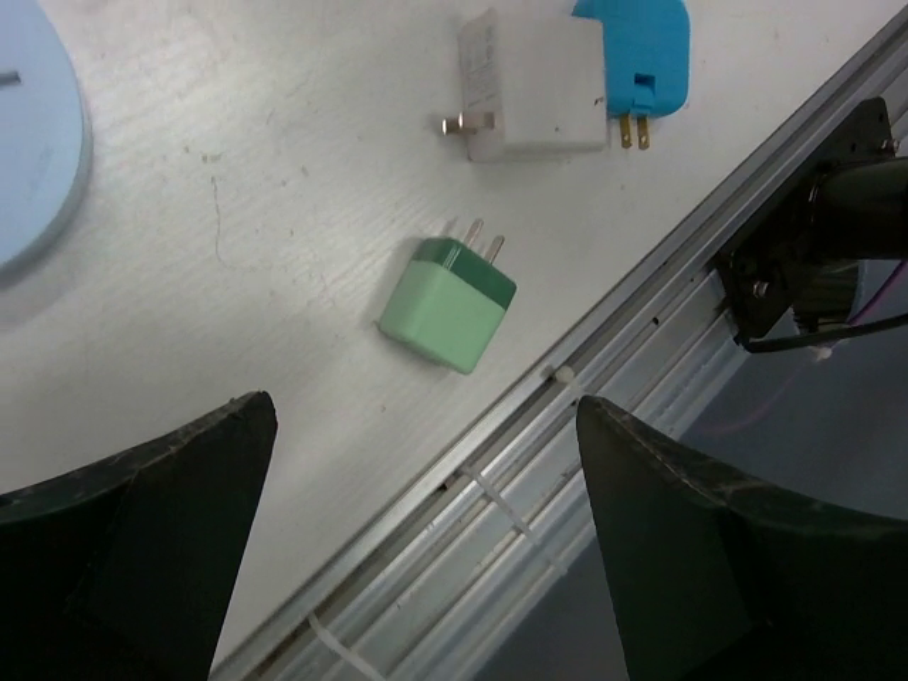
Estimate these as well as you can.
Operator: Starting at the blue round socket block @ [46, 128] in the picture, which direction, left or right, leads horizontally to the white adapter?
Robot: right
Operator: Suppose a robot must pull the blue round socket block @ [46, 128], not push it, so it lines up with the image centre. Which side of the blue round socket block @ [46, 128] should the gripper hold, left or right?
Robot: right
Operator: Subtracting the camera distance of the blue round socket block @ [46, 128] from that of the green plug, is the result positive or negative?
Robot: positive
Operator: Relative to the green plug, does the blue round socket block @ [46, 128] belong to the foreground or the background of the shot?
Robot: the foreground
